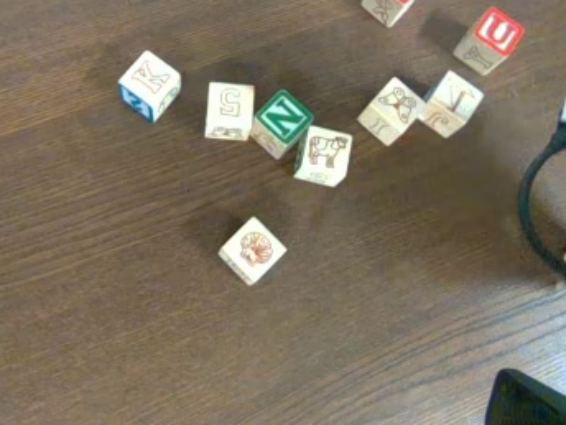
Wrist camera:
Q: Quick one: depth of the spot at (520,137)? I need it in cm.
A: 42.6
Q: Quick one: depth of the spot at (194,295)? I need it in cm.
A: 35.3
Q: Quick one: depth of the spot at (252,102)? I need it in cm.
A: 35.8
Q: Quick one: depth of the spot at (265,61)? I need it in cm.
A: 40.2
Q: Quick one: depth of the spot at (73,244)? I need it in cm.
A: 34.5
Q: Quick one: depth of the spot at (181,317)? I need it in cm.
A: 34.8
